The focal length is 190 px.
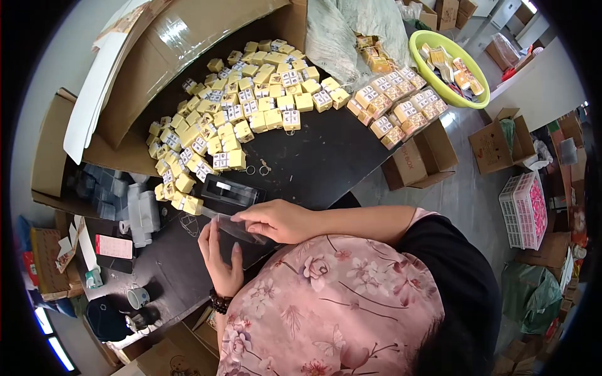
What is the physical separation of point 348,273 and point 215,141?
17.64 inches

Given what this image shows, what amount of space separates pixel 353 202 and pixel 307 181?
170 millimetres

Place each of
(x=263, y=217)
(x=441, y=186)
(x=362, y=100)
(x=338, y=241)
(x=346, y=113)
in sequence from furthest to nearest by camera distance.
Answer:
(x=441, y=186) > (x=346, y=113) > (x=362, y=100) > (x=263, y=217) > (x=338, y=241)

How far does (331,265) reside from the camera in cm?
22.5

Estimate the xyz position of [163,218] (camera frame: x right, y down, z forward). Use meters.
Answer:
(-0.455, 0.086, 0.486)

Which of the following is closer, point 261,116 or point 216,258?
point 216,258

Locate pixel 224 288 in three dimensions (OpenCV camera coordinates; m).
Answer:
(-0.146, 0.173, 0.293)

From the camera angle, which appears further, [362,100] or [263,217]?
[362,100]

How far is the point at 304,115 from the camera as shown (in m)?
0.50

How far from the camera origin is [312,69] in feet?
1.58

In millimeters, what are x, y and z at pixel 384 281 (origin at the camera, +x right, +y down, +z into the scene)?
(86, 98, 181)

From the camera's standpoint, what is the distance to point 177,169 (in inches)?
18.00

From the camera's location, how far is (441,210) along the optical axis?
3.411 ft

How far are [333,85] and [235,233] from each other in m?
0.45

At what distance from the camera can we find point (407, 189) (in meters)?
1.03

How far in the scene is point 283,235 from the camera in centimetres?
29.4

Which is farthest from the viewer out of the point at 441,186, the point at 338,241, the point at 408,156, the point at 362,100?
the point at 441,186

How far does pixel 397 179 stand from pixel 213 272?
994 millimetres

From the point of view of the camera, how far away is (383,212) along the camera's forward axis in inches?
12.83

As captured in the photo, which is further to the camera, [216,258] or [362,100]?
[362,100]

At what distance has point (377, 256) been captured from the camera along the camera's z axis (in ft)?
0.73

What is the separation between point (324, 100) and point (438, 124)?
78.6 centimetres

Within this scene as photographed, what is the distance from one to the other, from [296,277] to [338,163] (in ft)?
1.06
